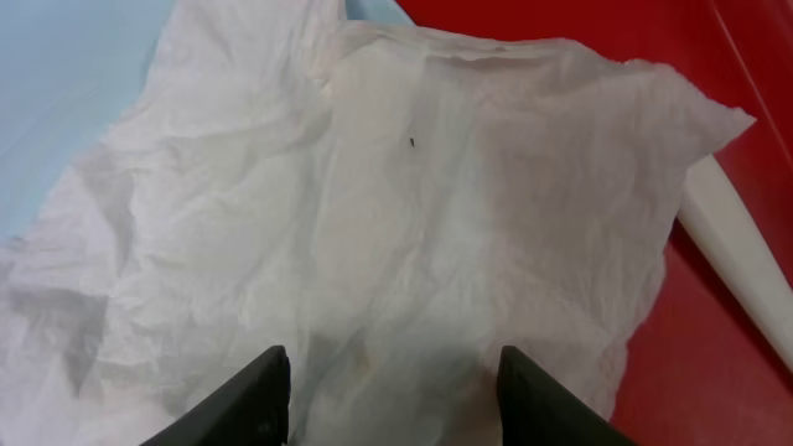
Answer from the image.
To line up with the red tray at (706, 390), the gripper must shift right.
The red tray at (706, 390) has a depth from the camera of 13.0 centimeters.
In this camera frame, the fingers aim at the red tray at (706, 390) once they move down.
